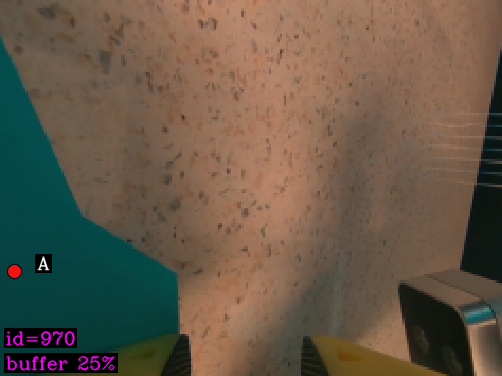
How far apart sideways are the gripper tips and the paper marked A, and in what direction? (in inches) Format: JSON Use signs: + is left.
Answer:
{"left_in": 1.5}
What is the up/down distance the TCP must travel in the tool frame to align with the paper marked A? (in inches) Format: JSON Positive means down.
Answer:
{"down_in": -1.4}
